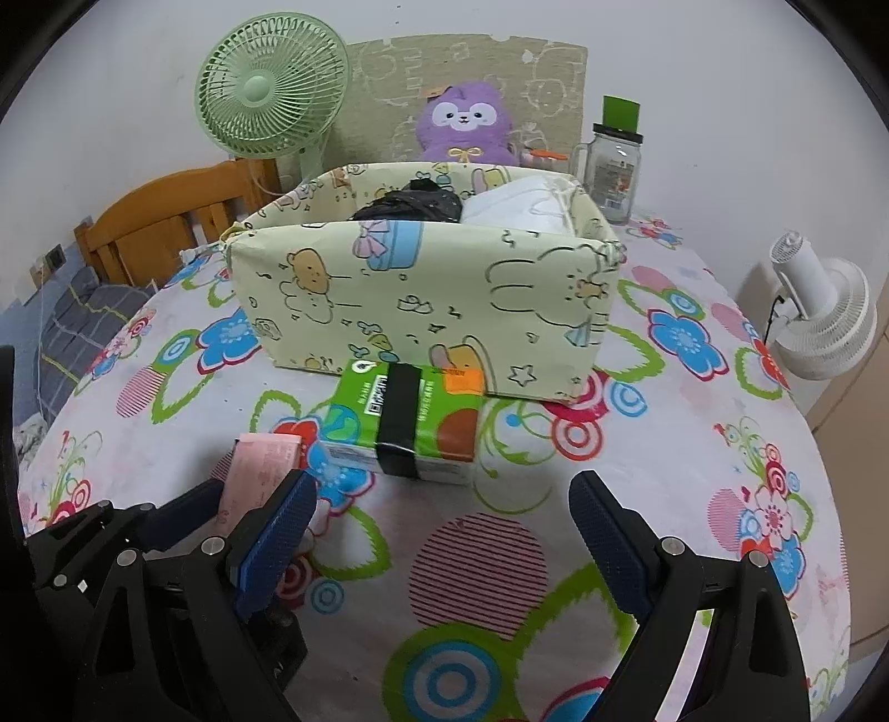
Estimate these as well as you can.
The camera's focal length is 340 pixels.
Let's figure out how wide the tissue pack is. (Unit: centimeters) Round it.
Around 7 cm, I'd say.
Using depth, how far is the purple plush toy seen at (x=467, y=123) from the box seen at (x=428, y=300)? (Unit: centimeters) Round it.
The distance is about 39 cm.
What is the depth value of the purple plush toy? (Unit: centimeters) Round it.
The purple plush toy sits about 37 cm away.
